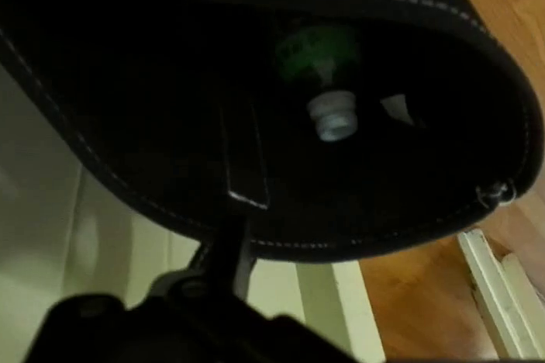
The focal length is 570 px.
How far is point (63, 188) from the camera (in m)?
0.39
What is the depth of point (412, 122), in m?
0.34
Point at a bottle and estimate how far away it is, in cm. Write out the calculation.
Pixel: (316, 50)
Endpoints: (280, 78), (358, 80)
Apparent size = √((358 - 280)² + (80 - 78)²) = 78 px
Real size ≈ 4.8 cm
Depth = focal length · real size / apparent size = 570 · 4.8 / 78 = 35.1 cm
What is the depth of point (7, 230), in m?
0.33
